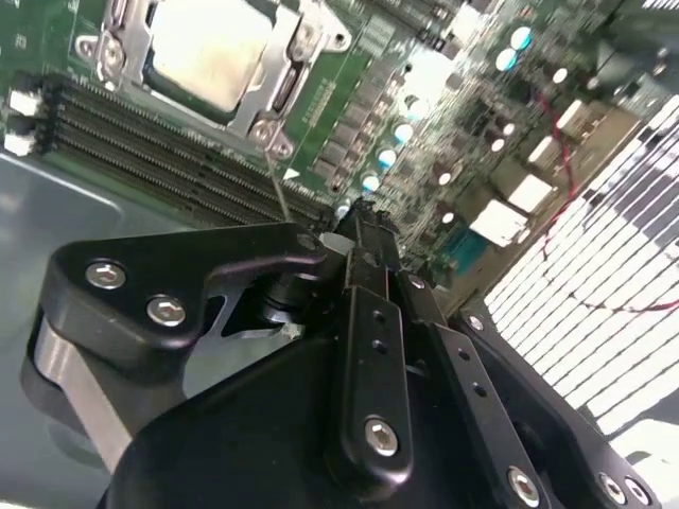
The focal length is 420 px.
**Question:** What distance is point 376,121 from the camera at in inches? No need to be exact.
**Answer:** 8 inches

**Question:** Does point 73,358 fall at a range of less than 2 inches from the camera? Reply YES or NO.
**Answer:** NO

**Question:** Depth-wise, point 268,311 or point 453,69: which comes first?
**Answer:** point 268,311

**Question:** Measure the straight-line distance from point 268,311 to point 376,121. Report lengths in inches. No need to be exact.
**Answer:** 5 inches

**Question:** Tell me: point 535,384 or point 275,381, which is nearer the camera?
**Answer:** point 275,381

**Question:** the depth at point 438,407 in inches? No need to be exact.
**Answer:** 3 inches

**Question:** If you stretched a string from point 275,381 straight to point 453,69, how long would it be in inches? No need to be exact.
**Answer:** 7 inches

